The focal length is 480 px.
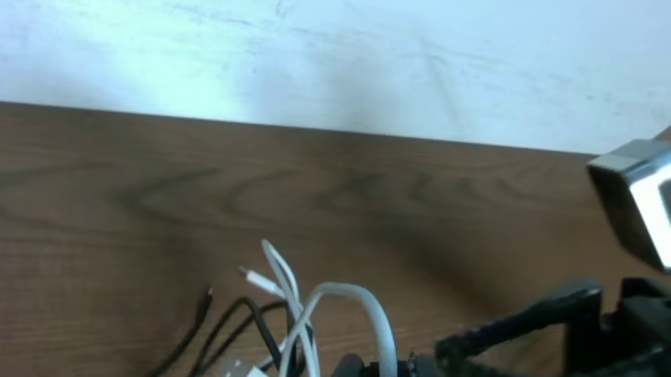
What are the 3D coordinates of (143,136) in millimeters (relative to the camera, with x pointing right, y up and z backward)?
(-194, 52, -520)

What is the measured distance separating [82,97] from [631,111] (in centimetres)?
79.2

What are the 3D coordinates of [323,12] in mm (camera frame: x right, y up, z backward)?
(-10, 167, -471)

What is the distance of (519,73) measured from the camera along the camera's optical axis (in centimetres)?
61.8

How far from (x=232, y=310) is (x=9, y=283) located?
172 millimetres

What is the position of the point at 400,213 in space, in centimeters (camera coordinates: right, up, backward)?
(8.3, -3.2, -60.1)

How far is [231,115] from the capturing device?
566 millimetres

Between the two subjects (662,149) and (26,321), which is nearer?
(662,149)

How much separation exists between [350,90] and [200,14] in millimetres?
191

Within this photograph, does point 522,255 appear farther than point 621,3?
Yes

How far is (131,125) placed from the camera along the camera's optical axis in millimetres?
520

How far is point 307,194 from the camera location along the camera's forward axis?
1.838 feet

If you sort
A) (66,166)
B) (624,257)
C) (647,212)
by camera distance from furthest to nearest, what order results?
(624,257)
(66,166)
(647,212)

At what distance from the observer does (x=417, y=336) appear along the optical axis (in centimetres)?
51.4

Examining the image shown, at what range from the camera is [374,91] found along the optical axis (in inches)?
23.08

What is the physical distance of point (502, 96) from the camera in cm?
65.0

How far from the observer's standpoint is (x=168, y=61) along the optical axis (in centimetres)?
48.3

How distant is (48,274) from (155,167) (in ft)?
0.46

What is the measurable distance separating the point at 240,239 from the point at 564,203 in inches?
21.11

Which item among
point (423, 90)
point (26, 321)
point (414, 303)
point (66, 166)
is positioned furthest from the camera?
point (423, 90)

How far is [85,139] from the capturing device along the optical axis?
49.2cm

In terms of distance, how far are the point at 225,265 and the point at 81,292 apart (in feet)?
0.39

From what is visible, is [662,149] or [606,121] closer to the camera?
[662,149]
